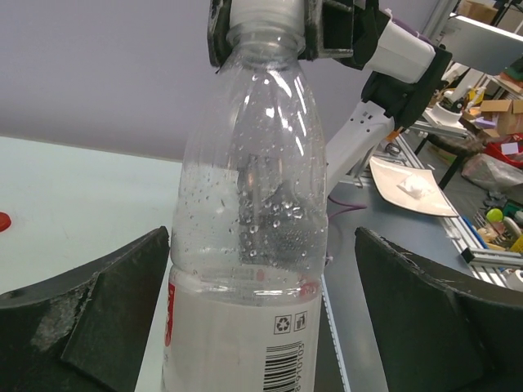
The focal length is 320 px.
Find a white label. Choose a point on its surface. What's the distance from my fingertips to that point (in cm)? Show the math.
Where the fingertips would meet: at (260, 236), depth ≈ 14.9 cm
White label: at (237, 343), depth ≈ 10.6 cm
Forward = object depth − fingertip depth = 10.6 − 14.9 = -4.3 cm
Right of the fingertips ≈ -0.7 cm
Down from the fingertips ≈ 3.1 cm
Distance = √(forward² + right² + down²) = √((-4.3)² + (-0.7)² + 3.1²) = 5.3 cm
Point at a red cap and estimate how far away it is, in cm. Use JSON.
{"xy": [2, 220], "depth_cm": 52.9}
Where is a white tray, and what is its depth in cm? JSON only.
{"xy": [390, 176], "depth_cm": 93.9}
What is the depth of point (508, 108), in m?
2.98
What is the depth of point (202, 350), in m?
0.11
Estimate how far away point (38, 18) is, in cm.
62.0
